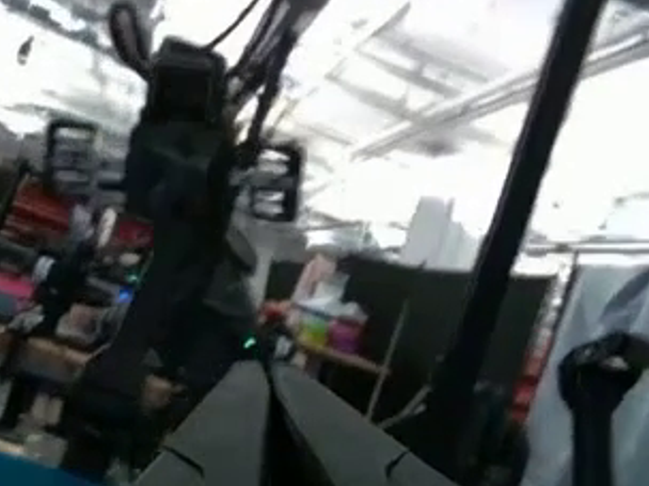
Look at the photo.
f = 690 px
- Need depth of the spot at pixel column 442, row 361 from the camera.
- Approximately 80.4 centimetres.
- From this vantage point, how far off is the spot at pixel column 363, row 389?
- Somewhere near 418.3 centimetres.
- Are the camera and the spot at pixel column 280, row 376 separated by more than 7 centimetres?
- yes
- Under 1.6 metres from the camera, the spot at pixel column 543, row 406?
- no
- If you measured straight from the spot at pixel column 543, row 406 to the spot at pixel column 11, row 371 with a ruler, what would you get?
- It comes to 218.5 centimetres.
